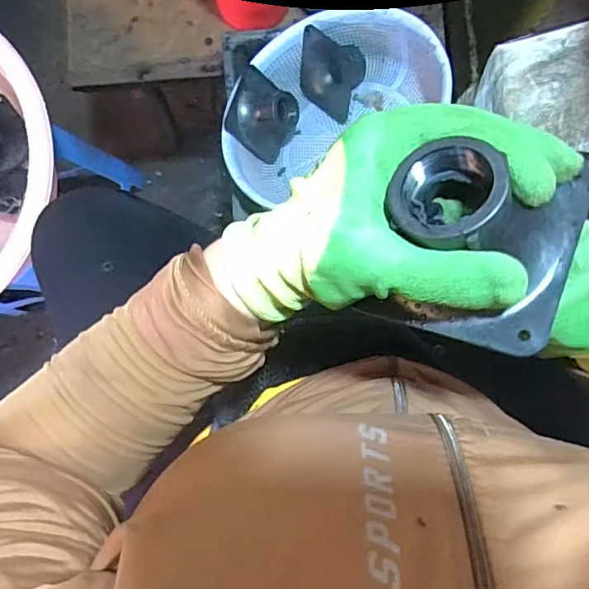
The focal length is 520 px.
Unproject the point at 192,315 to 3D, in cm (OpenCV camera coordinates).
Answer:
(-4.9, 1.0, 25.0)

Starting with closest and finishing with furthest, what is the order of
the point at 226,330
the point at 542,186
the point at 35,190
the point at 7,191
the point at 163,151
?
1. the point at 542,186
2. the point at 226,330
3. the point at 35,190
4. the point at 7,191
5. the point at 163,151

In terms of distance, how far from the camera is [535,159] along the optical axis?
0.697ft

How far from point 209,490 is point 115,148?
1.079m

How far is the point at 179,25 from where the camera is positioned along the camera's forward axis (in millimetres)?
737

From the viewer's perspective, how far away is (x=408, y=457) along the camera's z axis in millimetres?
208

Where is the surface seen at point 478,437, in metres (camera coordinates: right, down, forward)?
(0.080, 0.062, 0.224)

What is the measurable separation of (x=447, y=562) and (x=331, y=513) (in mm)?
40

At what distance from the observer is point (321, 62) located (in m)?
0.663

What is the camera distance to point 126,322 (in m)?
0.269

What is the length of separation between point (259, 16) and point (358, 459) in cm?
71.6

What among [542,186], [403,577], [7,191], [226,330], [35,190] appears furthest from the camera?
[7,191]

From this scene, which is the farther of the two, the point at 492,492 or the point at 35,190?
the point at 35,190

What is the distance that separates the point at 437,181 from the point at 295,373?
224mm

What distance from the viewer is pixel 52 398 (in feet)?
0.897

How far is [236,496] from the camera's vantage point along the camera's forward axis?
185 mm

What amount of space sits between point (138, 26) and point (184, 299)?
648 mm

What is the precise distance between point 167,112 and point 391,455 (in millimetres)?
1094

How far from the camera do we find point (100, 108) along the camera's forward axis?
106.4 cm

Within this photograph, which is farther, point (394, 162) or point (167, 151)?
point (167, 151)

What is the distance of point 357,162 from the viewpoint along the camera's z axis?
21.7 cm

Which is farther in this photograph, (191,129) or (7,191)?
(191,129)

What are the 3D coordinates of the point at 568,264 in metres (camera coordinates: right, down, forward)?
(0.115, -0.013, 0.216)
